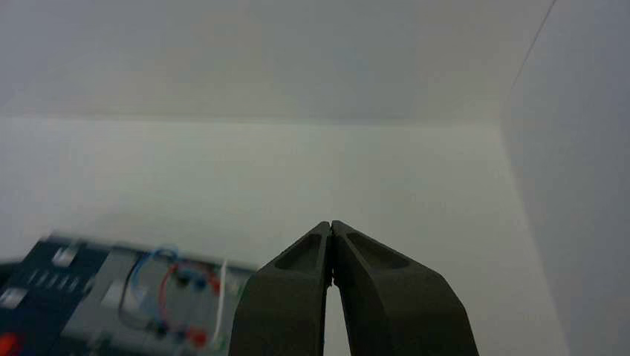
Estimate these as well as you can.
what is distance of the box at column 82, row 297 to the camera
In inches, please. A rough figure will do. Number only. 15
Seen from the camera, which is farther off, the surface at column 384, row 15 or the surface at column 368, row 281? surface at column 384, row 15
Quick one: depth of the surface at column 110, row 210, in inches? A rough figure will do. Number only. 19
